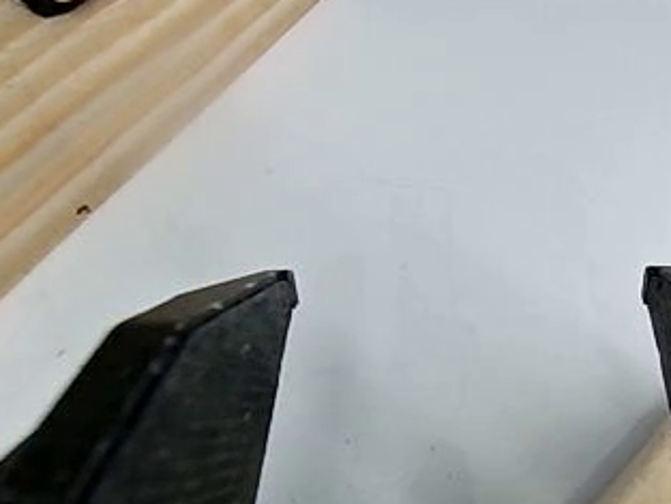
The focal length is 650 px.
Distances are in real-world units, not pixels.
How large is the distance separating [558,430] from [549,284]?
3.3 cm

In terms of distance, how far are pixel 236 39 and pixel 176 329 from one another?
12.8 cm

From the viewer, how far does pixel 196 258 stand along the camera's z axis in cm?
15.3

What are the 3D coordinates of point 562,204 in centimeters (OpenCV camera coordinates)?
(5.5, -1.2, 15.2)

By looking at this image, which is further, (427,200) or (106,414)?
(427,200)

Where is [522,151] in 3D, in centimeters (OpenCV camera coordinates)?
(4.7, -2.6, 16.1)

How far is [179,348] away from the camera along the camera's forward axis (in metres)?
0.072

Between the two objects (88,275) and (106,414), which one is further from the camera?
(88,275)

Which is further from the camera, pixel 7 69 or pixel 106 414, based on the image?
pixel 7 69

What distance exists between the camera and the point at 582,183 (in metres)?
0.154

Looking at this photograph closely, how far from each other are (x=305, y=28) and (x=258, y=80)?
0.075 ft

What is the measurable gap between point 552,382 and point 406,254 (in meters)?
0.043

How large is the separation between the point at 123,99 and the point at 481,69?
3.59 inches

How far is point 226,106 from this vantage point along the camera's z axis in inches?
6.94

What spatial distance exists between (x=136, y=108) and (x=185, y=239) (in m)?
0.038

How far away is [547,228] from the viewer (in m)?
0.148

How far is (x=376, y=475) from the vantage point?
0.123 metres

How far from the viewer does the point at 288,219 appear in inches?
6.15

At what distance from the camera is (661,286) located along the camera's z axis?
90 mm

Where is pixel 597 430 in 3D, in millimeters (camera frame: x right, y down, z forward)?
(52, 36, 123)

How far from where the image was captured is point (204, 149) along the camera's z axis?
169 millimetres
